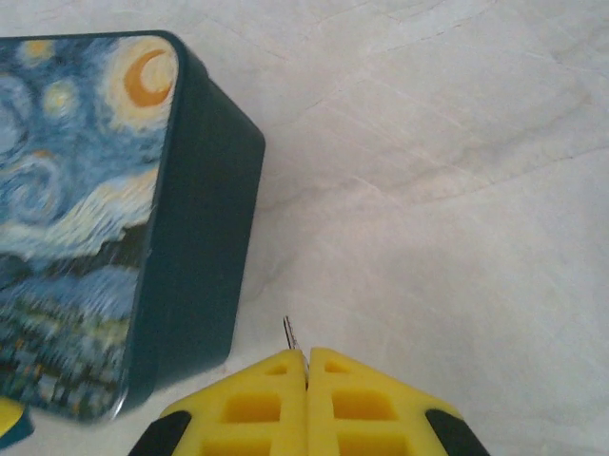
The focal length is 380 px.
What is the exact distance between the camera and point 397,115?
0.174 metres

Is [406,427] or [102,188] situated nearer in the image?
[406,427]

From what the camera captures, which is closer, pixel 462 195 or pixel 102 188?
pixel 102 188

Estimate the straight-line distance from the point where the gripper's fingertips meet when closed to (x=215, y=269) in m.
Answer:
0.075

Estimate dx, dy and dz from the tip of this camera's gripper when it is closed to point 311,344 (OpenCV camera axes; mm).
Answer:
(4, 18, 80)

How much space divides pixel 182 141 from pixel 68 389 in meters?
0.086

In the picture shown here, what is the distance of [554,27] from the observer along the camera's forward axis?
159mm

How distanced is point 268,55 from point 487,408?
0.638 feet

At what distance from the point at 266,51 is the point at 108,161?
0.113 metres

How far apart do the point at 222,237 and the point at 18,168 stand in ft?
0.252

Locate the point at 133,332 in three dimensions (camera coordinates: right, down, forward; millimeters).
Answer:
(-50, 31, 113)

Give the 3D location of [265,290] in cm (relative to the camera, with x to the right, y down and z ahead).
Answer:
(-1.7, 3.0, 18.2)

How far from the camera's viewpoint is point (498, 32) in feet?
0.541

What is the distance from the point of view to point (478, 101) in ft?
0.539

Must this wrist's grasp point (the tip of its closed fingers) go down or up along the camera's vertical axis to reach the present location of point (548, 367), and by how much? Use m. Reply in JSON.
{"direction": "down", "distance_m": 0.019}

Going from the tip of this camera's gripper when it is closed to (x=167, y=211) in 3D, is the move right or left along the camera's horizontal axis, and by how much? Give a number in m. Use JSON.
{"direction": "left", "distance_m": 0.043}

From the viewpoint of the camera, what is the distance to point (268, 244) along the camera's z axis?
18.4 cm

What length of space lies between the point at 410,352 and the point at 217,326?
3.34 inches

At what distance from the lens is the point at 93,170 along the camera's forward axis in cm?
12.3

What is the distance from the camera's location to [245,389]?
0.236 feet

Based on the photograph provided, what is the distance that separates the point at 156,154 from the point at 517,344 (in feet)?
0.505

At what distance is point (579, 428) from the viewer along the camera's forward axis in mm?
141

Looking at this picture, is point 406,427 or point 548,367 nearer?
point 406,427

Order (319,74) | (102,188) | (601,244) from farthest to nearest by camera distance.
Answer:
(319,74), (601,244), (102,188)

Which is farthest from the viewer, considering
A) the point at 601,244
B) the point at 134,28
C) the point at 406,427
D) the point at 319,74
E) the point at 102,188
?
the point at 134,28

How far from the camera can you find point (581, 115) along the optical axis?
0.152m

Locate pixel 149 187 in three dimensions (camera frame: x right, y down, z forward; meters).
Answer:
(-0.047, -0.013, 0.116)
